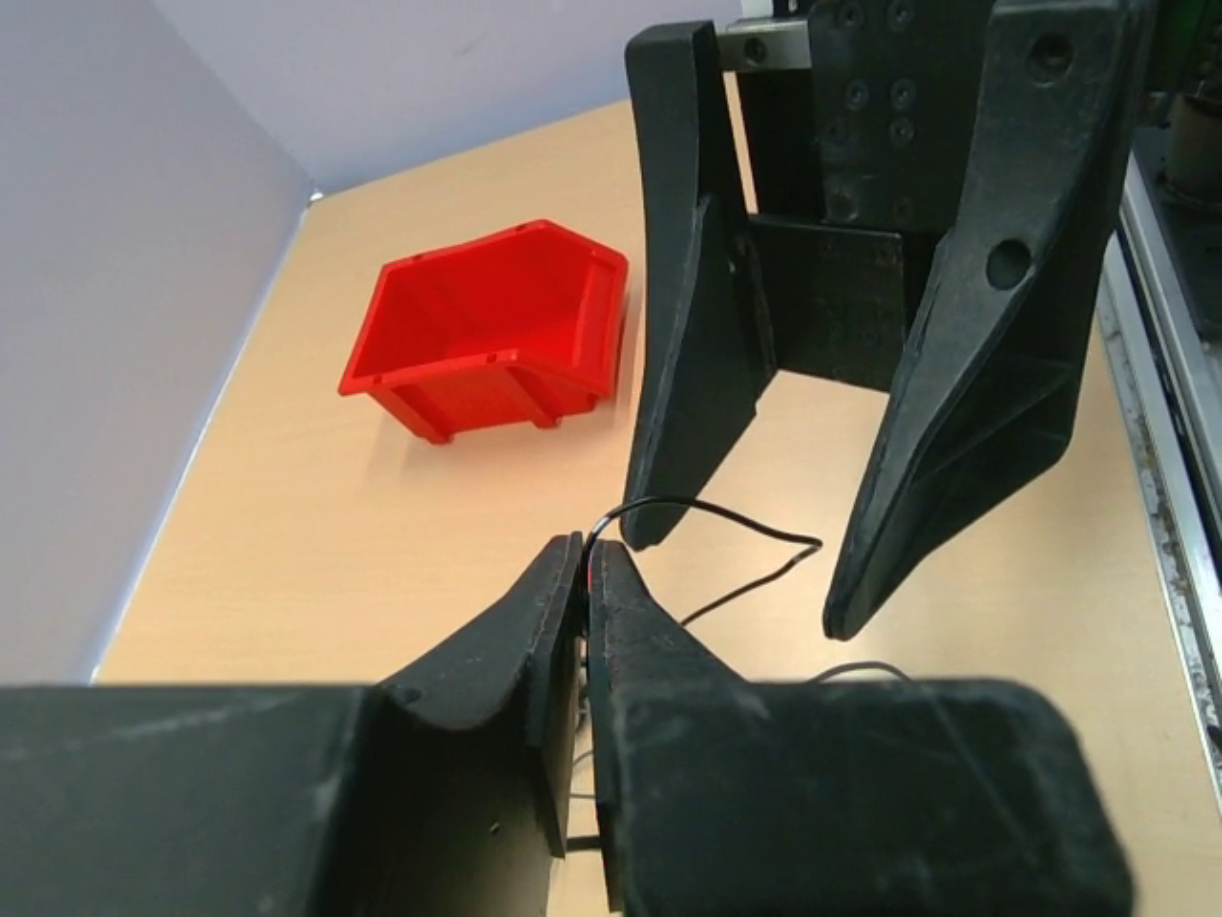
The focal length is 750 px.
1. will need to grip the red bin at 493,329, how wide is it
Roughly is fine. Tell me briefly.
Roughly 5 inches.
2. What does the red bin at 493,329 measure lengthwise? Roughly is fine. Tell me briefly.
Estimated 7 inches.
3. How far from the camera would you say the red bin at 493,329 is? Roughly is fine. Tell me briefly.
Around 23 inches.
